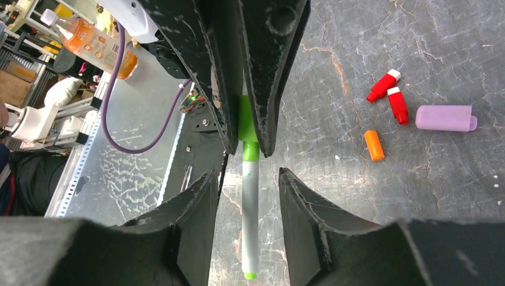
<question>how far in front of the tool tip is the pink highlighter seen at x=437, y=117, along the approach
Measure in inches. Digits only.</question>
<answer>3</answer>
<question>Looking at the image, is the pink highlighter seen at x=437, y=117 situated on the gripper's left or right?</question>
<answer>right</answer>
